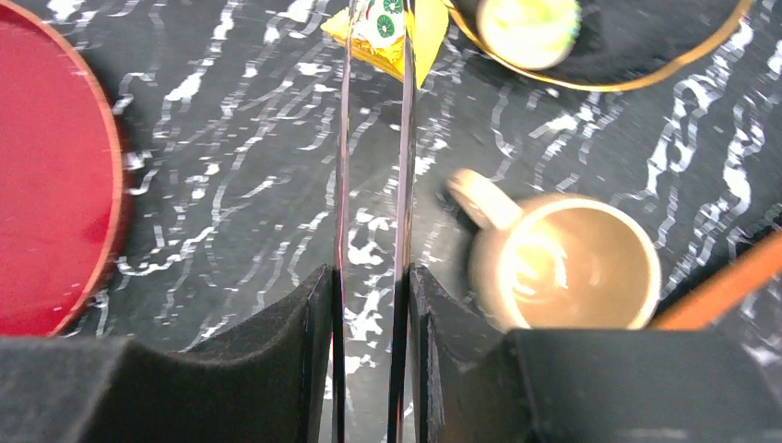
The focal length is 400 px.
**Question:** Which side edge of the image, left or right, would the green pastry reach first if pushed sideways along the shortest route out?
**Answer:** right

**Question:** A crop window starts centred on the image; to move it farther from the green pastry, should it slide right or left?
**Answer:** left

**Question:** Treating the picture as a map oriented with south at the top, which is further south: the green pastry or the beige mug?
**Answer:** the green pastry

**Question:** Hit the beige mug sideways toward the nearest side edge of the frame. Which way is that, left or right?
**Answer:** right

**Question:** Which side of the image is free of the beige mug, right or left?
**Answer:** left

